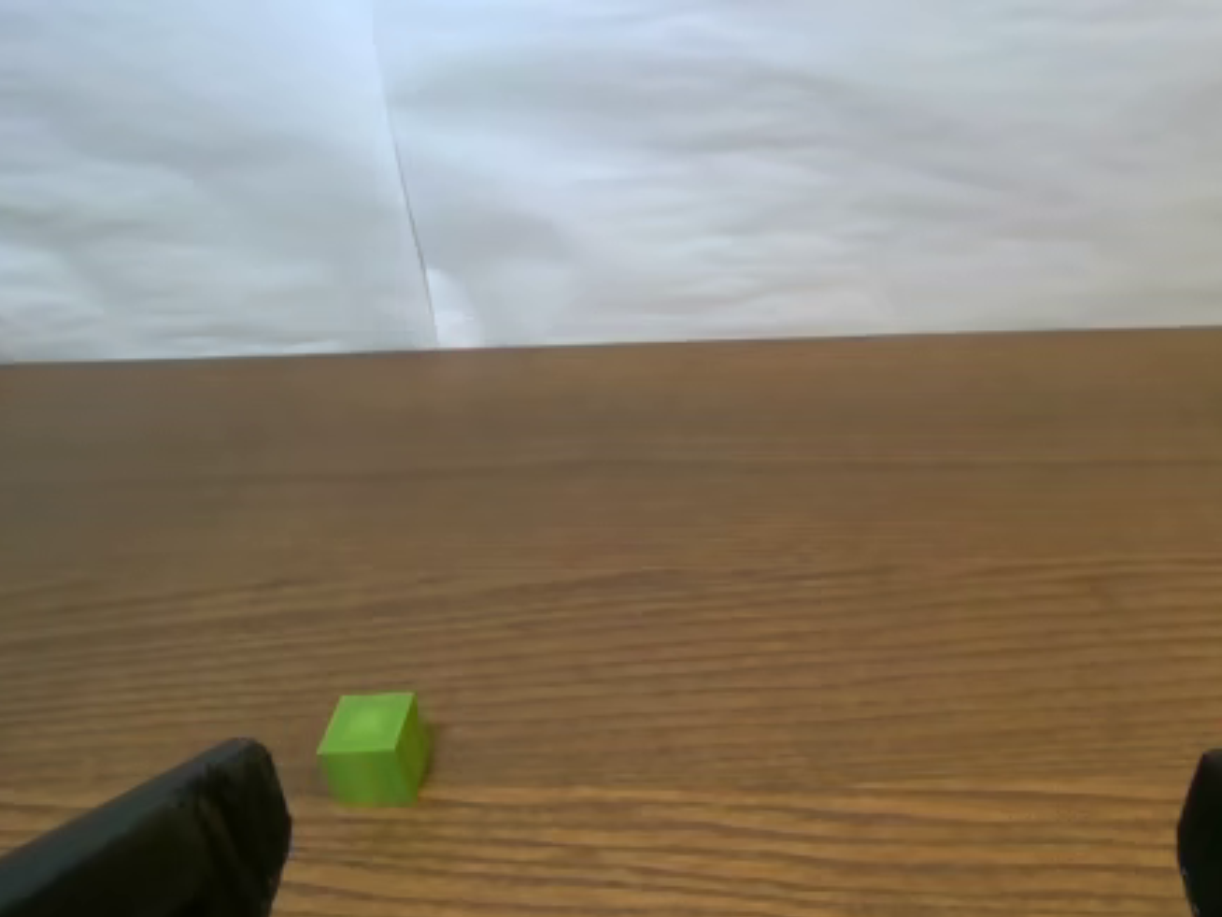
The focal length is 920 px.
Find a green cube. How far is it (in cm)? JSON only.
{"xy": [374, 752], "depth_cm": 30.5}
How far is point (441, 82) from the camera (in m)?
0.554
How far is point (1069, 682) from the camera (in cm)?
34.8
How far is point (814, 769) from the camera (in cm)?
32.1
